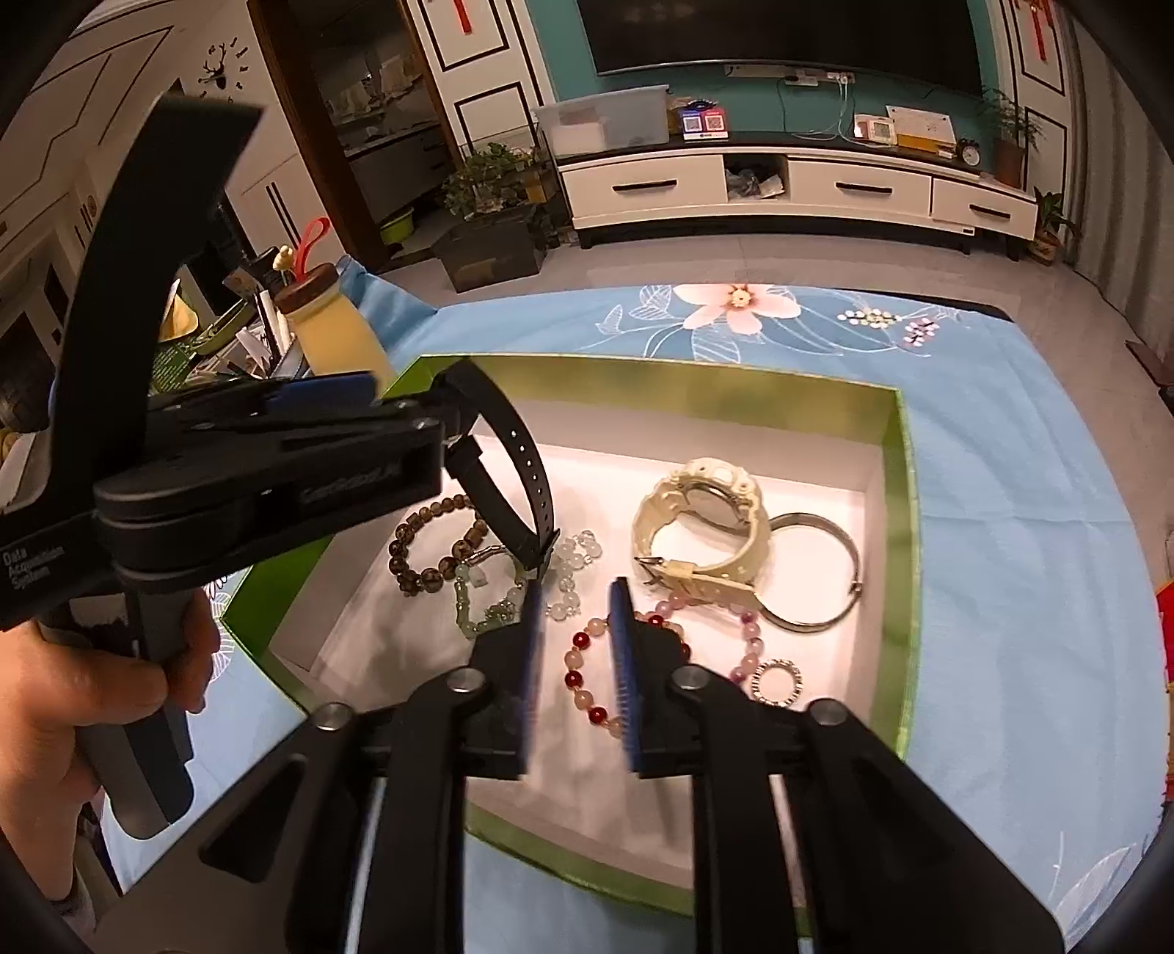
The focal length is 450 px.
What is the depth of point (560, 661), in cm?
19.8
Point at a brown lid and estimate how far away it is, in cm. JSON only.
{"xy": [320, 279], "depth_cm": 30.6}
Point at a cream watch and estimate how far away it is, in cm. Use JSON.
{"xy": [706, 488], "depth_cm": 19.8}
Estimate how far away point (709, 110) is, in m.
1.174
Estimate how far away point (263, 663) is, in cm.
15.5
